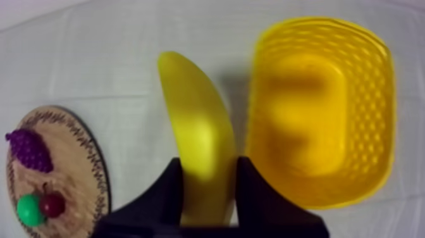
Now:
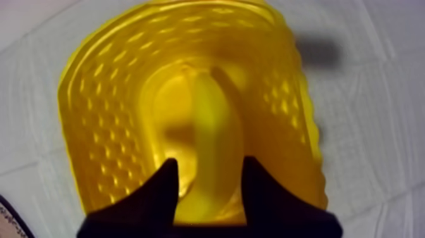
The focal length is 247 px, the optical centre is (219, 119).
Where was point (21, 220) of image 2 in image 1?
[96, 144]
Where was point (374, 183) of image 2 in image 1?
[400, 181]
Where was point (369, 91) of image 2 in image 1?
[410, 117]
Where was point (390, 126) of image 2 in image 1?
[418, 145]
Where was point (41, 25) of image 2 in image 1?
out of view
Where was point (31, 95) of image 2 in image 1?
[161, 38]
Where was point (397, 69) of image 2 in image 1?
out of view
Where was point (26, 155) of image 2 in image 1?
[135, 86]
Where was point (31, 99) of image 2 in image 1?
[159, 41]
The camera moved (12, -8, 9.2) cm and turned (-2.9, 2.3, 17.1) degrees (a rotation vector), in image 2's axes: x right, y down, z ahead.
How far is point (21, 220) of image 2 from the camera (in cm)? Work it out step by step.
Same point in image 1: (96, 144)
Lens distortion: too large to triangulate
Depth ≈ 27.7 cm
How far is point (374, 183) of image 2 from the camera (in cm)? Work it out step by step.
Same point in image 1: (400, 181)
Lens distortion: too large to triangulate
Depth ≈ 24.1 cm
